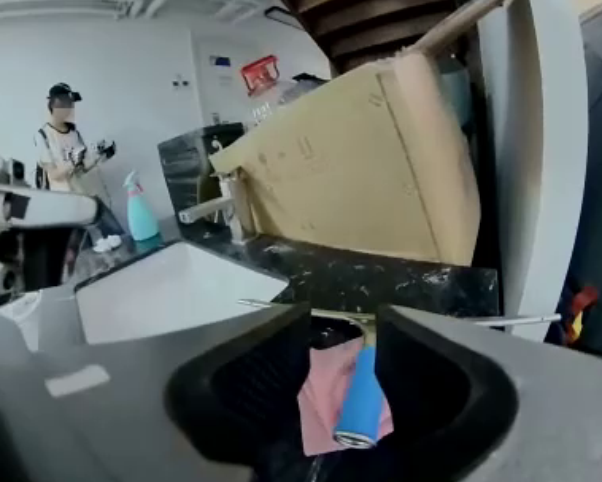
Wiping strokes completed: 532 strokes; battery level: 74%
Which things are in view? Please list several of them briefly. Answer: Sink, faucet, spray bottle, large box, pink cloth, person
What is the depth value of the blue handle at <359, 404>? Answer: approx. 17.9 centimeters
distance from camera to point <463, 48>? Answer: approx. 124.7 centimeters
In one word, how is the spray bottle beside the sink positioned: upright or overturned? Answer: Upright
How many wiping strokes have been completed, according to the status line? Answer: A total of 532 strokes have been completed.
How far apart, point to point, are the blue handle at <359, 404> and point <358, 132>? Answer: approx. 29.0 centimeters
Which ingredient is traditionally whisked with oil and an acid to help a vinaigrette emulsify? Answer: Mustard
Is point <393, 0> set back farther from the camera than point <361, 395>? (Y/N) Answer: Y
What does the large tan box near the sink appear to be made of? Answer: The large tan box appears to be made of cardboard.
